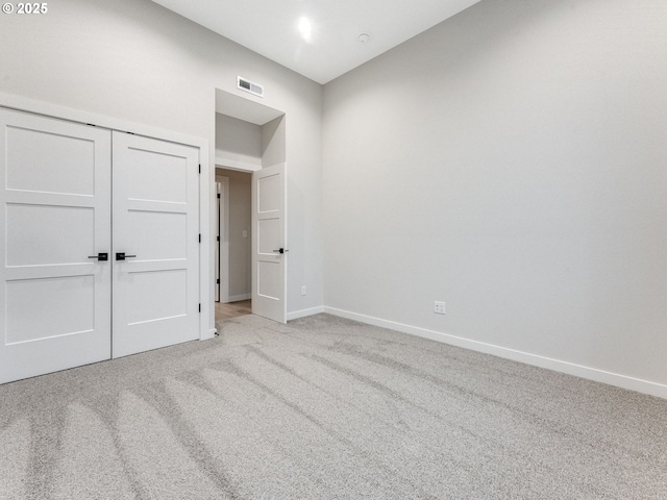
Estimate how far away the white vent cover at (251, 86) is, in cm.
365.5
